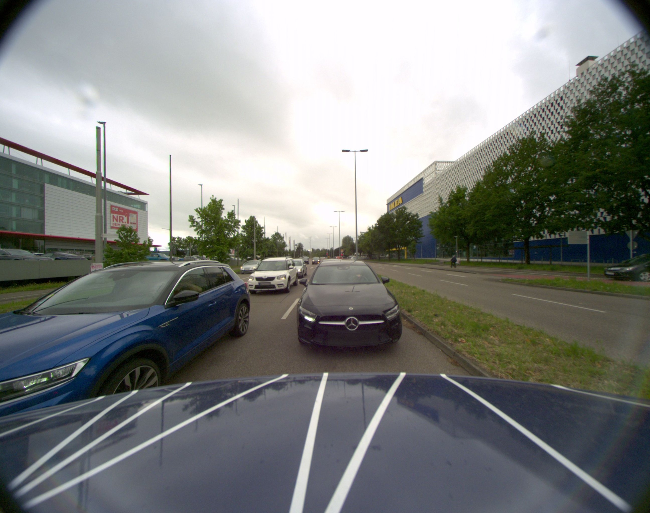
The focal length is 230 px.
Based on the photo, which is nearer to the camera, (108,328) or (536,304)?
(108,328)

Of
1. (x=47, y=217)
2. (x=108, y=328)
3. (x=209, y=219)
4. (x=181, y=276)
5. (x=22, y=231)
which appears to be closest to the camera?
(x=108, y=328)

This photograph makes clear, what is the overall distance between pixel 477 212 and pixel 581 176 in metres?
13.3

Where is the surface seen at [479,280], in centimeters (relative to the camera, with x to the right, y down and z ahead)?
(1114, 154, 1658)

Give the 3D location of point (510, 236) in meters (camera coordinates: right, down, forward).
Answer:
(23.01, -2.80, 28.56)

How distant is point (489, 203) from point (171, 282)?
3787 cm

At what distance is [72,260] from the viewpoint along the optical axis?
19004 millimetres

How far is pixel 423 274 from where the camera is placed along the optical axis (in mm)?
21285

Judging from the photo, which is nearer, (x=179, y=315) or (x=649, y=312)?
(x=179, y=315)

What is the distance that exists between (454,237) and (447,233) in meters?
4.38

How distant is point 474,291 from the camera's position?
10.8 m

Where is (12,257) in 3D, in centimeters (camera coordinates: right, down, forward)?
(-1992, -11, 1447)

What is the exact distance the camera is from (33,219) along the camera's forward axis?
5698 cm

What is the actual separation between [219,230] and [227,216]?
7.97ft

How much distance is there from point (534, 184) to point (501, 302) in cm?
2673

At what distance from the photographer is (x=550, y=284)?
11.7m

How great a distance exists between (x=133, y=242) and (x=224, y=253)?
13880 mm

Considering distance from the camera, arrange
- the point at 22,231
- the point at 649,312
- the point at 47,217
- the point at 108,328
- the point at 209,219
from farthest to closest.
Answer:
1. the point at 47,217
2. the point at 22,231
3. the point at 209,219
4. the point at 649,312
5. the point at 108,328

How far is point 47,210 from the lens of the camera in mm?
60186

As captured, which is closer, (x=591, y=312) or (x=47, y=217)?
(x=591, y=312)

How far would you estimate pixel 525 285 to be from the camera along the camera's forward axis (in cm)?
1269

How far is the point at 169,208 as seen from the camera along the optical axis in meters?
21.4

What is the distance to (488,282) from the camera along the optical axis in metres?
15.3
